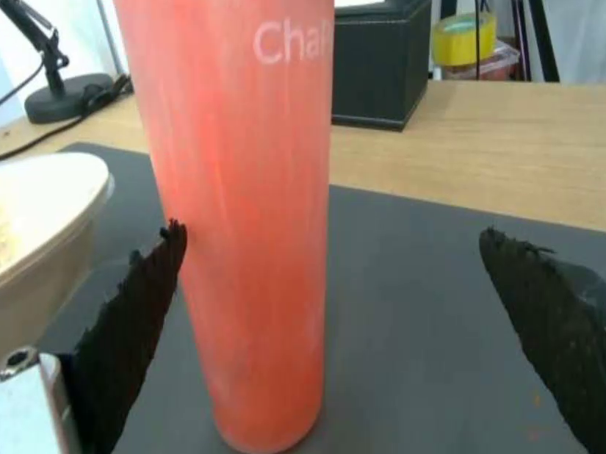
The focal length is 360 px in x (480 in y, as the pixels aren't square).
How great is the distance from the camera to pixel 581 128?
1.116 feet

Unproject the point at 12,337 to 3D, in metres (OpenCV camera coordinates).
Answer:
(-0.154, 0.044, 0.187)

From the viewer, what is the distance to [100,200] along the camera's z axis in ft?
0.736

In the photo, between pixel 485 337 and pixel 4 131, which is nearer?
pixel 485 337

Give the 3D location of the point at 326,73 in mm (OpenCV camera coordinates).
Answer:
(8, -37, 117)

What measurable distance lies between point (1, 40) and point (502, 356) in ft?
3.968

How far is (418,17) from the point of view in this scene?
1.254ft

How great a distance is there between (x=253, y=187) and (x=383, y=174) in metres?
0.243

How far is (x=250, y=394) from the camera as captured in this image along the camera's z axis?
0.148 m

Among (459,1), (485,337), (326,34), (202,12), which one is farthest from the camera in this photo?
(459,1)

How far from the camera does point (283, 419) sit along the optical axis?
0.510ft

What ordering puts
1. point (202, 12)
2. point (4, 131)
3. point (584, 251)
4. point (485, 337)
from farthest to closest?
point (4, 131) > point (584, 251) > point (485, 337) > point (202, 12)

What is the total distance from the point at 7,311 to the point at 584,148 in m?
0.430

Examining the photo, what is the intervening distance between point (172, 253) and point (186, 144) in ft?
0.084

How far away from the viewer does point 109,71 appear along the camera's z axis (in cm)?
80.0

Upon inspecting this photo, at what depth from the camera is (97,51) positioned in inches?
30.89

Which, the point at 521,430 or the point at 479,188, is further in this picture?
the point at 479,188

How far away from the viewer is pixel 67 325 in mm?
77

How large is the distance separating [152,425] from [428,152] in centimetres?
29.4

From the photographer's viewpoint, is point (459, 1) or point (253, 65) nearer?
point (253, 65)

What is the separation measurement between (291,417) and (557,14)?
2.599 m

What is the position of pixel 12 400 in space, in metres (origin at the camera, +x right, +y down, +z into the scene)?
(-0.052, 0.023, 0.062)

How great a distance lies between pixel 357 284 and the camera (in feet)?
0.768
